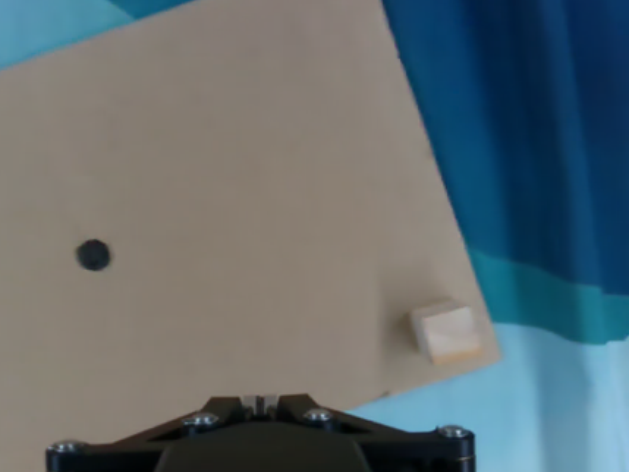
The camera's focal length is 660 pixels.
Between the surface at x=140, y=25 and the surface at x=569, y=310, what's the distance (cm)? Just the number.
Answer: 33.7
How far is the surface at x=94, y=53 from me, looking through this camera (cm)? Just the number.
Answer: 42.3
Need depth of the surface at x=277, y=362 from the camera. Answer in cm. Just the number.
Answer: 43.8
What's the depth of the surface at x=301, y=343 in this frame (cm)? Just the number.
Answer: 43.9
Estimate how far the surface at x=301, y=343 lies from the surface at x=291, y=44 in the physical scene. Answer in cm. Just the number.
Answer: 19.7
